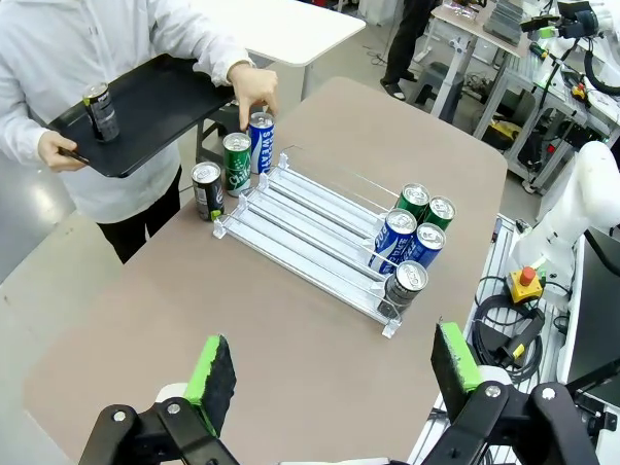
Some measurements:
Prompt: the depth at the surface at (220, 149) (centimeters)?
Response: around 202.9 cm

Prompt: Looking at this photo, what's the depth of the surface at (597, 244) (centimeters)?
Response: around 80.1 cm

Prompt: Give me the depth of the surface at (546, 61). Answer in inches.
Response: around 84.3 in

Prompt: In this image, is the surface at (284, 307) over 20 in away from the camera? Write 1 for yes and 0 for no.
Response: 1

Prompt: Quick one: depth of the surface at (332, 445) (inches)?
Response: around 20.0 in

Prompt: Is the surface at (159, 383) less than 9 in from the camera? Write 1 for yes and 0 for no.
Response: 0

